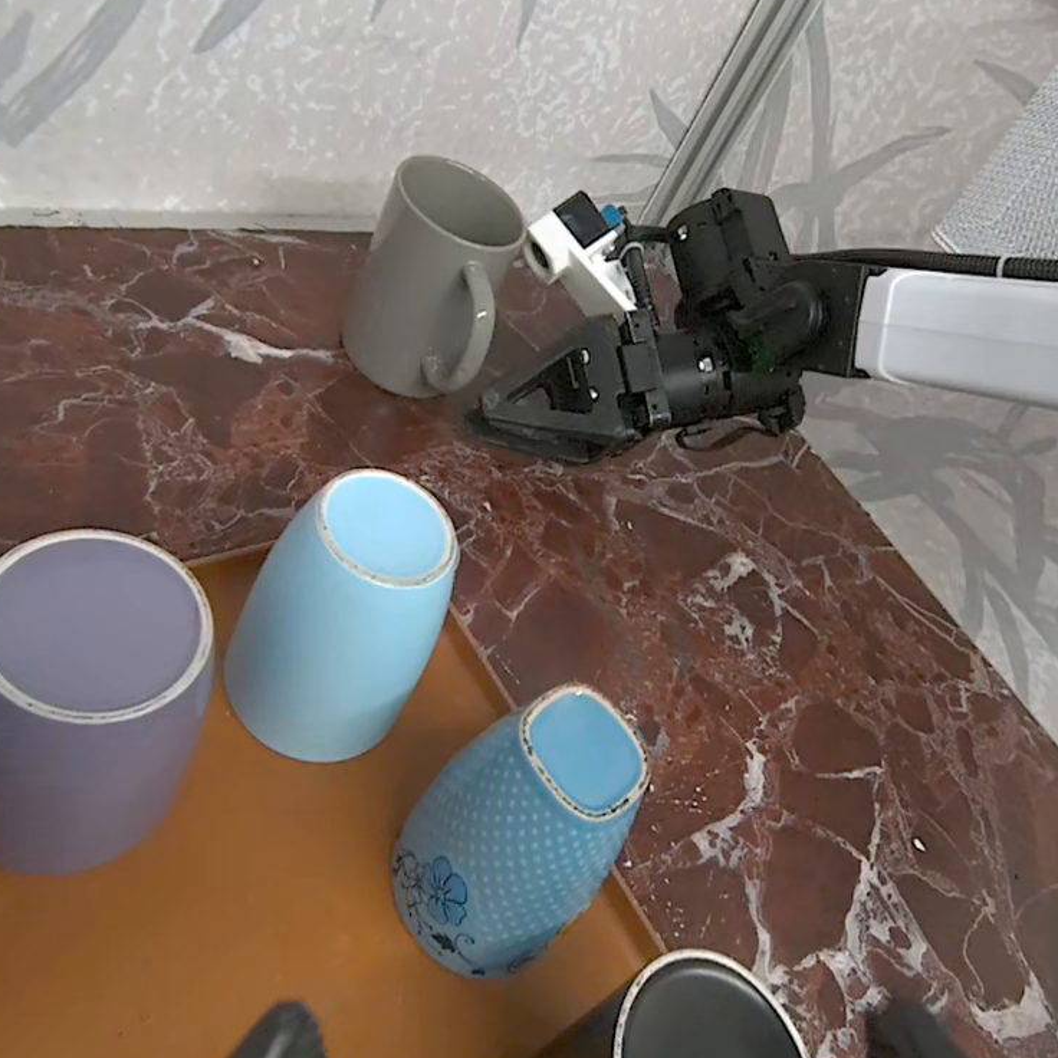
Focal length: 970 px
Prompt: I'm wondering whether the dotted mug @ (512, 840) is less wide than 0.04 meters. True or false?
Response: false

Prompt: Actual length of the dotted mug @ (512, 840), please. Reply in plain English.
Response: It's about 0.118 meters long.

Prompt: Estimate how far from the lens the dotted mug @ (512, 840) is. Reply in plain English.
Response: Approximately 0.354 meters.

